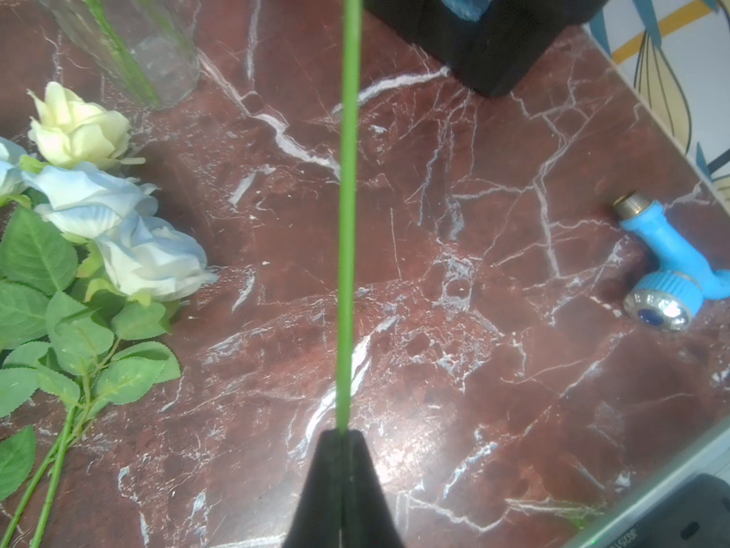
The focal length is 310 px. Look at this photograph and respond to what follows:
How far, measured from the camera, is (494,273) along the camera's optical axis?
279 mm

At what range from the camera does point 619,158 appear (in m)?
0.304

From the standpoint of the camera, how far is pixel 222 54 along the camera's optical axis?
283 mm

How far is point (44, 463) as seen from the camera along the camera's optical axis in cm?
21.9

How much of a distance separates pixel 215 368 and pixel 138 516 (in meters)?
0.117

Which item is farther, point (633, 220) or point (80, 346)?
point (633, 220)

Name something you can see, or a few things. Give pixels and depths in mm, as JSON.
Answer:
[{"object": "blue nozzle", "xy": [666, 274], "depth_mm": 264}]

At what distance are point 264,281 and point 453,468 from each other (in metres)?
0.209

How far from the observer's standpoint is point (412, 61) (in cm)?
30.0

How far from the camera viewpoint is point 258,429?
0.796 ft

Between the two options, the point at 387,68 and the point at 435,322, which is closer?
the point at 435,322

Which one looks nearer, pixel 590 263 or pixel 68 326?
pixel 68 326

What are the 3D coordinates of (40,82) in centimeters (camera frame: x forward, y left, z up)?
(26.2, 30.9, 17.0)

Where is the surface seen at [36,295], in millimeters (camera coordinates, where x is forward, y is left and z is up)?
(199, 235, -15)

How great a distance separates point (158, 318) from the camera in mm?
207

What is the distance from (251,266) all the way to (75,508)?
22.0 centimetres

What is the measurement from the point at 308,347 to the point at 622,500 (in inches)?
10.70

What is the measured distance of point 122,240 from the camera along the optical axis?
0.188m
